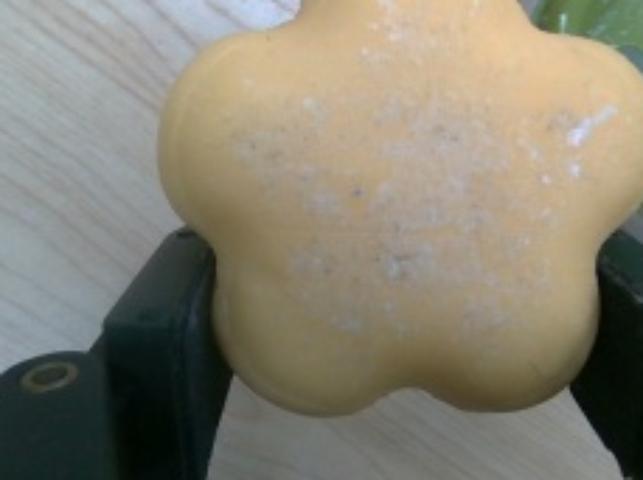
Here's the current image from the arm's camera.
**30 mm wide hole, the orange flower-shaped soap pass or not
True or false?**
false

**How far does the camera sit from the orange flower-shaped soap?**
around 70 mm

